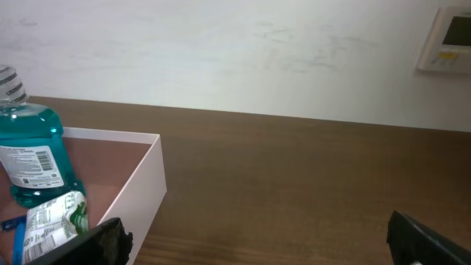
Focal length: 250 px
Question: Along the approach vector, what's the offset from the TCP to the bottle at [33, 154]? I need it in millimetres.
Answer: 164 millimetres

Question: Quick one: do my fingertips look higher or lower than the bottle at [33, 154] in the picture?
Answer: lower

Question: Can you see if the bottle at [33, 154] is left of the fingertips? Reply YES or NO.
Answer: YES

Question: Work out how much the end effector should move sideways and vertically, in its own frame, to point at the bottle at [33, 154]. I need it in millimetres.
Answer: 230 millimetres to the left; 56 millimetres down

